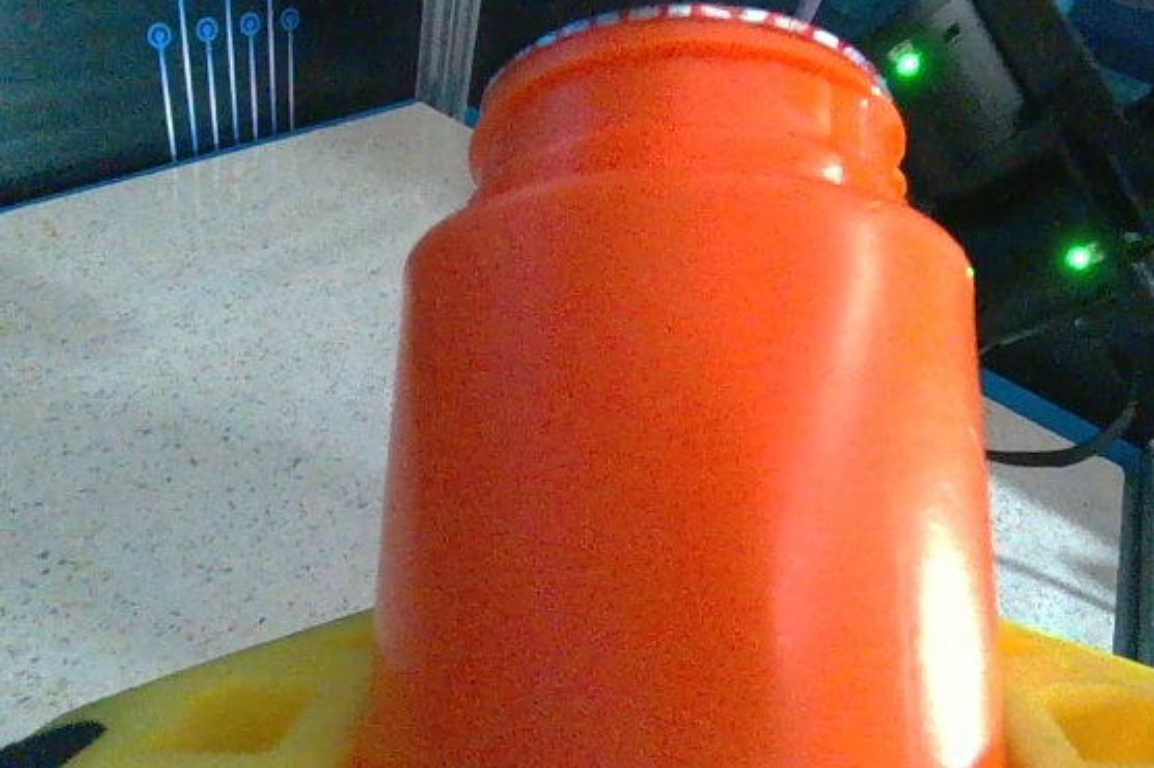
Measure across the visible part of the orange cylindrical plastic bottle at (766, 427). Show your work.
Real size ~ 4.7 cm
Edges: (393, 427), (980, 427)
Size in pixels = 980 - 393 = 587 px
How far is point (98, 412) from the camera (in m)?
0.405
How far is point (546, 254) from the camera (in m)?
0.057
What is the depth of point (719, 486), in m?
0.053
